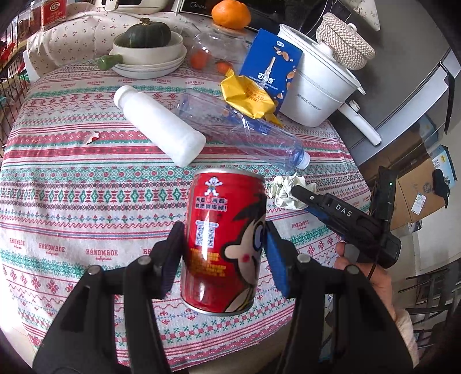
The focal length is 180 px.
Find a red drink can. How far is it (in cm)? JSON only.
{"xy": [223, 244], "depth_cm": 8.6}
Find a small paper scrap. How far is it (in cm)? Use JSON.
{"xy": [92, 137], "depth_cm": 20.3}
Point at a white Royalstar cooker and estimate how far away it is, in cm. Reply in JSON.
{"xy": [313, 95], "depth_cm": 29.3}
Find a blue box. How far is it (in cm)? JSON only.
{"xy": [270, 66], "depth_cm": 24.8}
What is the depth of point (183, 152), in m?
0.208
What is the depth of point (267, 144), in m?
0.254
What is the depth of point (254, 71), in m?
0.253
